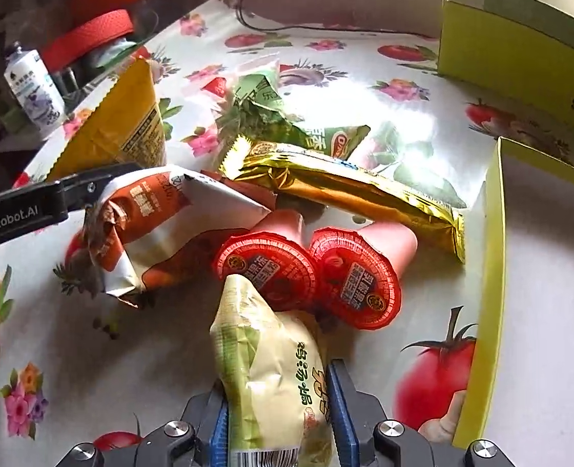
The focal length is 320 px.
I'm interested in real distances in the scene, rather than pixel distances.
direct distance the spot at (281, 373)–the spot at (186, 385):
6.7 cm
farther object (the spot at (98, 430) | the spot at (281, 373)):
the spot at (98, 430)
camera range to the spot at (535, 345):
11.4 cm
